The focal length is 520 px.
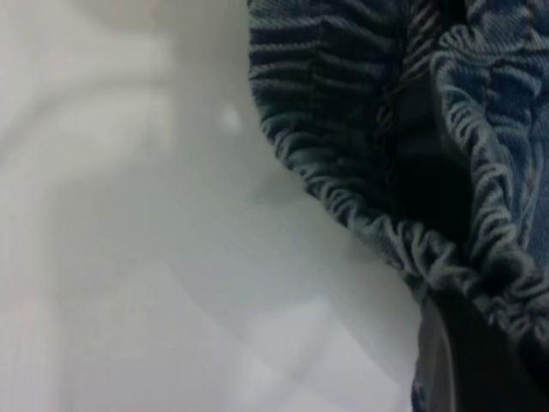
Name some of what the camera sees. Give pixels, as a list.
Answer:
- gathered waistband (377,146)

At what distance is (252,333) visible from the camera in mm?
269

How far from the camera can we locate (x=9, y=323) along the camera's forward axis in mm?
255

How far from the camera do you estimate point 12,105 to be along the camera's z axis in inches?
9.46

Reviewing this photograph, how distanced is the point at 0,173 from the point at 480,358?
226mm

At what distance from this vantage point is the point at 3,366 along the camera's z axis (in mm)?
258

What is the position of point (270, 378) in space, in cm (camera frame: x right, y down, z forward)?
(-0.5, 8.6, 27.4)

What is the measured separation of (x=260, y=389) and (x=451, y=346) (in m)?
0.19

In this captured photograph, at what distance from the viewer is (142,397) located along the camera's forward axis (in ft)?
0.88

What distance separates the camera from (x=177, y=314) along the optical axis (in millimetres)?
264

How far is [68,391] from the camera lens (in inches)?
10.35

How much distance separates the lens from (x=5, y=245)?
250 millimetres

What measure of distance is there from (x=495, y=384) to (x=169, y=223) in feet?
0.63

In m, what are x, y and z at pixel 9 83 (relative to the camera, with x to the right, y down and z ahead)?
(-0.122, -0.058, 0.238)
